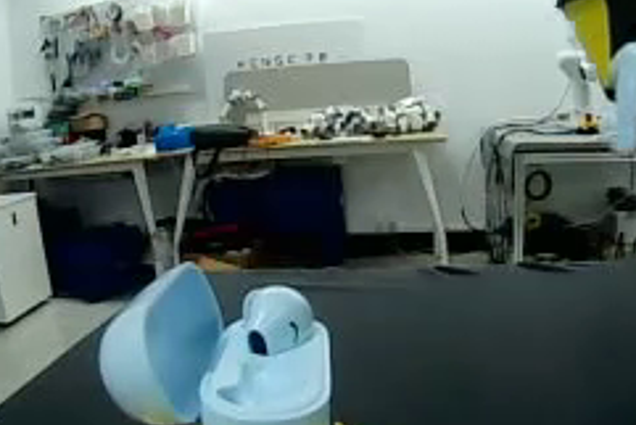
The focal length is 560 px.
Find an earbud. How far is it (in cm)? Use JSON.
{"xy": [275, 310], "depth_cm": 11.7}
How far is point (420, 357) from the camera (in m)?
0.45
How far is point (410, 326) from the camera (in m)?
0.52
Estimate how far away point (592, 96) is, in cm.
243.2
